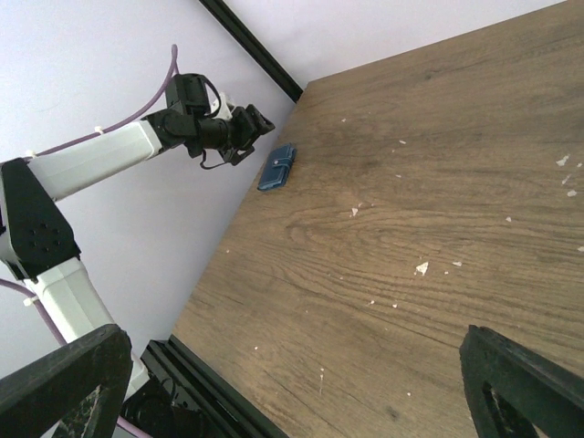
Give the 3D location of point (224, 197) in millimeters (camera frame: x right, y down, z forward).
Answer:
(-164, -53, 885)

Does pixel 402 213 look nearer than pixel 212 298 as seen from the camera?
Yes

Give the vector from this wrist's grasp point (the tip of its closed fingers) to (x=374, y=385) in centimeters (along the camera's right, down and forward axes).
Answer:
(9.5, 15.7, 31.2)

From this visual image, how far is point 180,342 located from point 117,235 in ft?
0.839

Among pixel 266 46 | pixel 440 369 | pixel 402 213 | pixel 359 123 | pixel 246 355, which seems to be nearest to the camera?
pixel 440 369

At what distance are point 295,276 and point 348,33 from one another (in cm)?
52.0

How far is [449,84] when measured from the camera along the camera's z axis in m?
0.581

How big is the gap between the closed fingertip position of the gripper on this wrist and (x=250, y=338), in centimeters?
52.0

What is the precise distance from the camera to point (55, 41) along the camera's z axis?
64.4 centimetres

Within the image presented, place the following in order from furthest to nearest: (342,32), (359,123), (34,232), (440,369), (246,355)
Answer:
(342,32), (359,123), (246,355), (34,232), (440,369)

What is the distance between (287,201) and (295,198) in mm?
19

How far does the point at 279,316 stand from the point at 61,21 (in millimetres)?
661

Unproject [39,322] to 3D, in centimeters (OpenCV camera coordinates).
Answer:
(-46.6, 19.3, 65.5)

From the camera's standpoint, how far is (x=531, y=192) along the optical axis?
40.0 centimetres

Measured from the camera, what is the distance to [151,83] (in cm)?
75.7

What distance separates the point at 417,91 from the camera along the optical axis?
0.625m

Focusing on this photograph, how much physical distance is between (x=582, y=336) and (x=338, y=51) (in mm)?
705

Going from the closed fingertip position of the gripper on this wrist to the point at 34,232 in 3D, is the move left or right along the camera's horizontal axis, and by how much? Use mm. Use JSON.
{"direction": "left", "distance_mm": 292}

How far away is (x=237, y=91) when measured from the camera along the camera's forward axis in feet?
2.917

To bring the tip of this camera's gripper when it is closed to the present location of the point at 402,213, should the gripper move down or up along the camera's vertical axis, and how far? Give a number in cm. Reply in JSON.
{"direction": "up", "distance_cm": 4.3}

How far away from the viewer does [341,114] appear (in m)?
0.752

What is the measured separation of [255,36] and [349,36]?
0.850ft

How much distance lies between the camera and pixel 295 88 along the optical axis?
974mm

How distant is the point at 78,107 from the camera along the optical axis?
0.675 m

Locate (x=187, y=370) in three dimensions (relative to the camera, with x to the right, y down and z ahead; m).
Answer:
(-0.190, 0.282, 0.656)

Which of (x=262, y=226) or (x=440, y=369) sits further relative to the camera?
(x=262, y=226)

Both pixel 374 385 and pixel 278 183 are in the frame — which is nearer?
pixel 374 385
